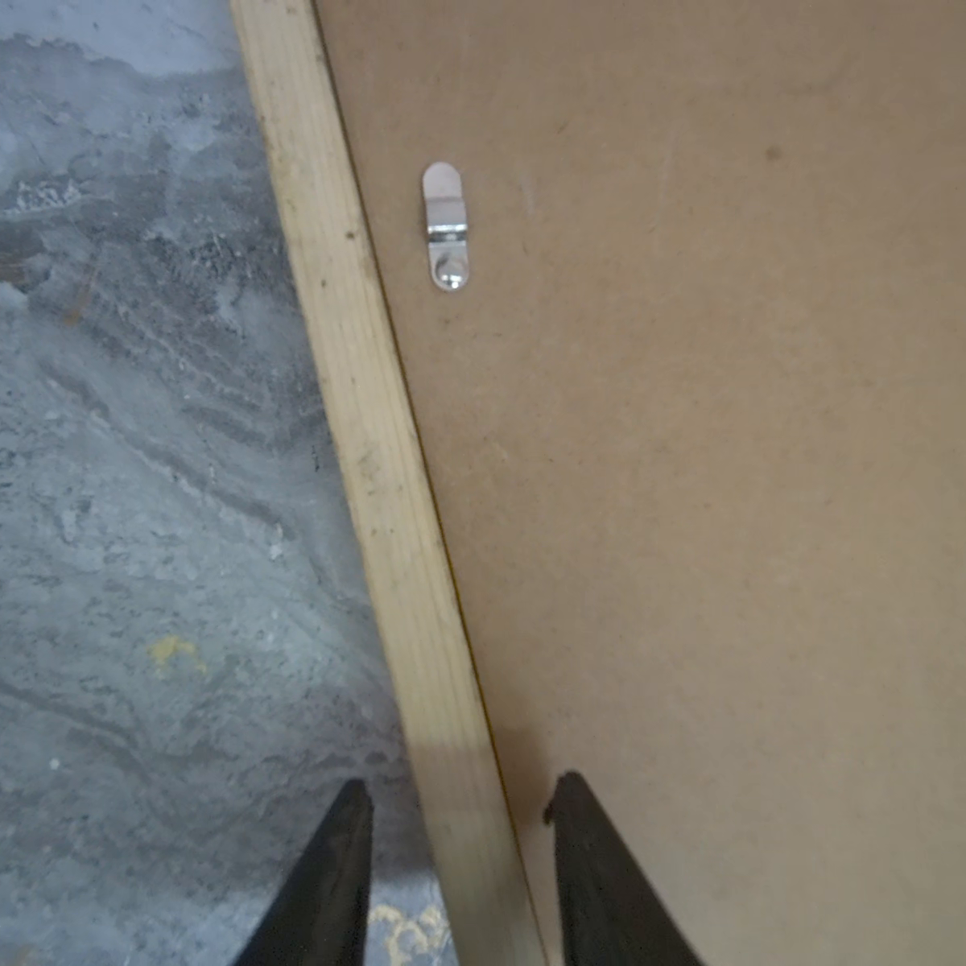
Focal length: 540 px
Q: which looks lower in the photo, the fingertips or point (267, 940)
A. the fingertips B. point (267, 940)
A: B
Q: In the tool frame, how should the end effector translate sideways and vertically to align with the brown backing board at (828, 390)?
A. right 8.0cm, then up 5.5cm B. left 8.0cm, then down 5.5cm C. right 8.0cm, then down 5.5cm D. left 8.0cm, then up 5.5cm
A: A
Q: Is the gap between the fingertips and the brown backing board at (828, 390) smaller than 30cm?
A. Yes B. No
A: A
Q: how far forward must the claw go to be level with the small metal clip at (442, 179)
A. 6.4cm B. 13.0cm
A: A
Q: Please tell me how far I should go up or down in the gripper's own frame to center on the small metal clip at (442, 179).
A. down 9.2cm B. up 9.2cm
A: B
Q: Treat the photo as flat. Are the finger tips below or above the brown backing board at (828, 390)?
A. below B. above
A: A
